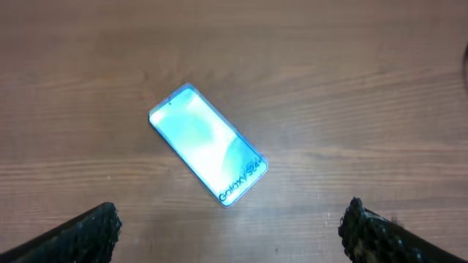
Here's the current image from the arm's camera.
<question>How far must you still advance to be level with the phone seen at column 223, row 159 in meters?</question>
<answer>0.178</answer>
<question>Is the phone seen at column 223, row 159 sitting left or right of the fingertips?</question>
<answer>left</answer>
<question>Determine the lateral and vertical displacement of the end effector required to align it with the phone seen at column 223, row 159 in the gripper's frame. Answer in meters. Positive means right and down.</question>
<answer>(-0.014, 0.088)</answer>
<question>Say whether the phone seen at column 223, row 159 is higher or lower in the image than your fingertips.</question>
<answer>higher</answer>
